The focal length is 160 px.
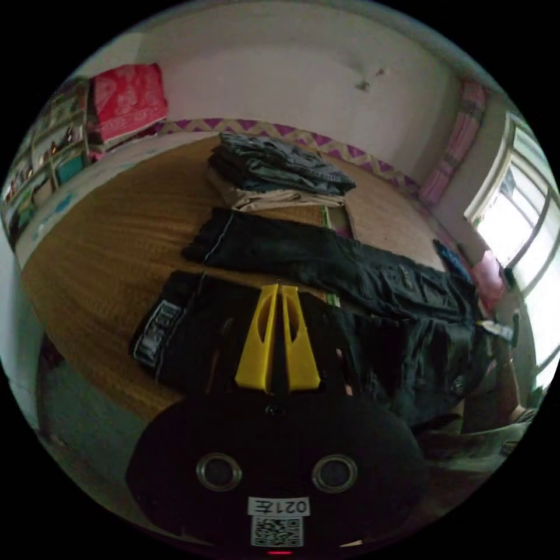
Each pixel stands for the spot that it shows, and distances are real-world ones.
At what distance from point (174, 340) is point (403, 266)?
0.594 metres

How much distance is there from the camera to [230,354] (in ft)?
0.232

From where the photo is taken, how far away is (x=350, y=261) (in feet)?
1.191

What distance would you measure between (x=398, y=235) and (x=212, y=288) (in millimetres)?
724

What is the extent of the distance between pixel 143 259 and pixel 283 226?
0.304 meters

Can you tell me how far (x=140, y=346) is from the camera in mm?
143

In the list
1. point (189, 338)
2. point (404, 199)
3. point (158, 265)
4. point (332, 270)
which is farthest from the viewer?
point (404, 199)

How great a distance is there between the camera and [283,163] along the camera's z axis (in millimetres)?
328

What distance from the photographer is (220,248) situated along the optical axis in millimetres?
285

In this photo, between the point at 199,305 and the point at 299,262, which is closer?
the point at 199,305

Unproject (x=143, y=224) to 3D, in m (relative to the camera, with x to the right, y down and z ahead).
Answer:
(-0.328, -0.139, 0.291)

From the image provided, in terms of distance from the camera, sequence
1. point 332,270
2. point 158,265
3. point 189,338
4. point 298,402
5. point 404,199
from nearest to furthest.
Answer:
1. point 298,402
2. point 189,338
3. point 158,265
4. point 332,270
5. point 404,199

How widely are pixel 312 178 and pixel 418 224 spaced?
3.069 ft

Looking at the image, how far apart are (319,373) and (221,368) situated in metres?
0.043

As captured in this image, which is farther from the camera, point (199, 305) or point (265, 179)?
point (265, 179)

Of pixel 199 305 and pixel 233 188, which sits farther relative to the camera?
pixel 233 188

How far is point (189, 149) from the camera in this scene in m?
0.722

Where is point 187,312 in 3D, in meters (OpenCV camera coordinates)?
(-0.126, 0.038, 0.195)

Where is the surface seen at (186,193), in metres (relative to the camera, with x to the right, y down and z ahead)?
(-0.282, -0.263, 0.391)

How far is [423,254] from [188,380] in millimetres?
886

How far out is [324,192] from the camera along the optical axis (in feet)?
1.504

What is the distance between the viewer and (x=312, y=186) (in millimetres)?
424

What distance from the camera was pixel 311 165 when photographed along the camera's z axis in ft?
1.260
